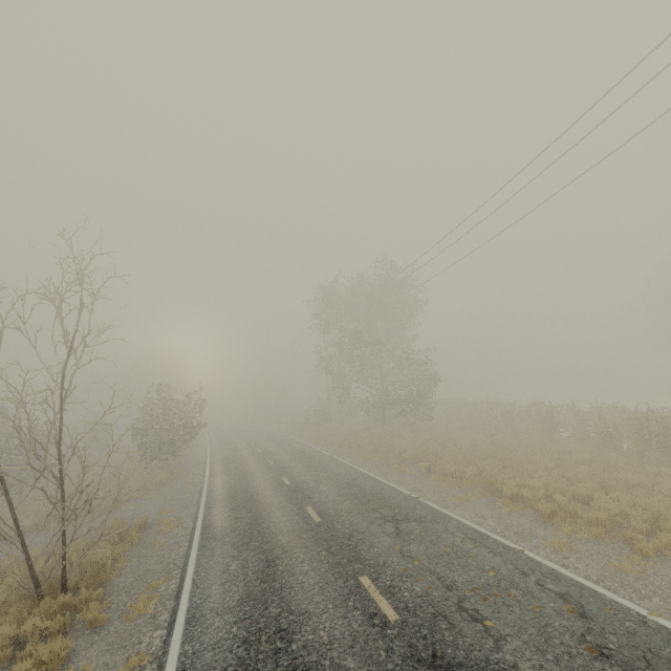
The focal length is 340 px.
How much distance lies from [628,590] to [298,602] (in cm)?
611

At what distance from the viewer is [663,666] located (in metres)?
4.38

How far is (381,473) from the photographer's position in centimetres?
1588

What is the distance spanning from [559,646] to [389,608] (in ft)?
8.49

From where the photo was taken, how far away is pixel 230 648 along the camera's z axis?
5.66 m

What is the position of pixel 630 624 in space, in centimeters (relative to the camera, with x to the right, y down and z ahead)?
(452, 443, 514)

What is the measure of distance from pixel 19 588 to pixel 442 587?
1016 centimetres

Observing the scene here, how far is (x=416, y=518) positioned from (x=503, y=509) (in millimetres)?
2787

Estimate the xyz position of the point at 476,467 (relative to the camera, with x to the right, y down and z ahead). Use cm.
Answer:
(605, 564, 1438)

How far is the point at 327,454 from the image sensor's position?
69.4 ft

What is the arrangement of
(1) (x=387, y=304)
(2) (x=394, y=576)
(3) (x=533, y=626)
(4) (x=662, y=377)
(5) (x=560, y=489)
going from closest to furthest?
(3) (x=533, y=626)
(2) (x=394, y=576)
(5) (x=560, y=489)
(1) (x=387, y=304)
(4) (x=662, y=377)

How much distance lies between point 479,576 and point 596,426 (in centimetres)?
1431

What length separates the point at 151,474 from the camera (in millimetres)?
21203

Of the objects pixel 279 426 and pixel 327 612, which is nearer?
pixel 327 612

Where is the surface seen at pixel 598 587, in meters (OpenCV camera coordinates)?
(4.76, 4.57, 6.09)

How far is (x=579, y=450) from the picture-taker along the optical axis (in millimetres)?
15219

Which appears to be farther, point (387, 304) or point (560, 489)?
point (387, 304)

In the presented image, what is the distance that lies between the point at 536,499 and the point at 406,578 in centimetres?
541

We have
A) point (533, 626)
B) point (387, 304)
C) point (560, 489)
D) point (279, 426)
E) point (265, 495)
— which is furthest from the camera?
point (279, 426)

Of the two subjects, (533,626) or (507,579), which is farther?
(507,579)

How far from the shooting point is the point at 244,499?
45.0 ft
